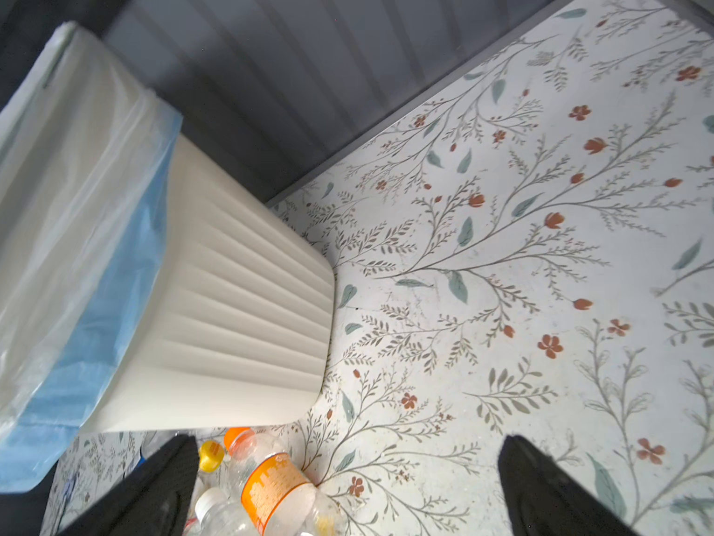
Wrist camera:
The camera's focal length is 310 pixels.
The white cap seen at 214,497 would end up on which side, right or left, if the picture were turned through 360°?
Left.

If a tool sits on the left side of the white cap seen at 214,497 in the camera's view and pushes it sideways, will the white cap seen at 214,497 move away from the gripper?
No.

